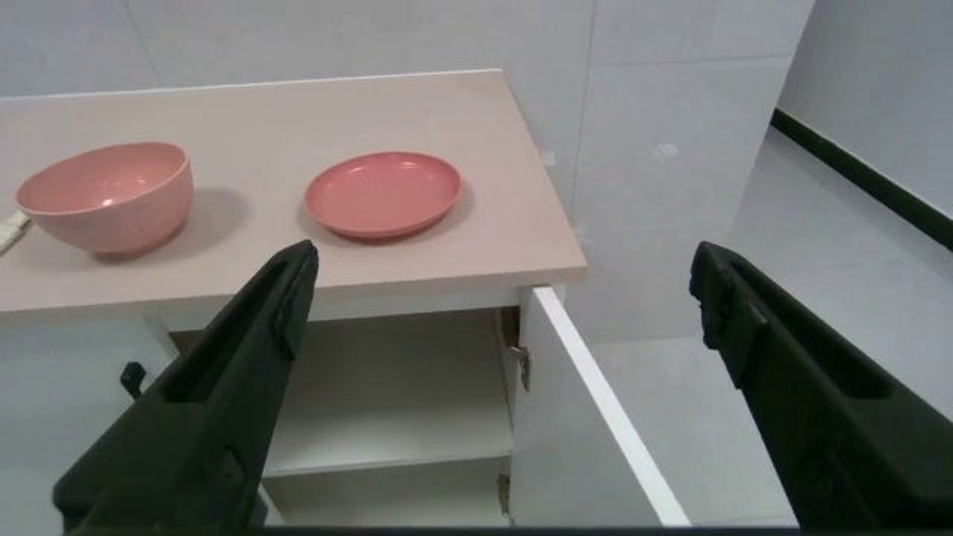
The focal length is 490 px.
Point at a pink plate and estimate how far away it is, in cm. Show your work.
Location: (384, 194)
Edges: (306, 195), (460, 195)
Size in pixels = 460 - 306 = 154 px
Real size ≈ 16.8 cm
Distance from the camera = focal length · real size / size in pixels = 490 · 16.8 / 154 = 53.5 cm
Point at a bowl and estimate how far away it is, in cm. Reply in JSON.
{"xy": [107, 186], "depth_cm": 51.2}
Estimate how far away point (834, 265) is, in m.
1.460
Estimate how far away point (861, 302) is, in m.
1.348
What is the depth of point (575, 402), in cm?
39.1
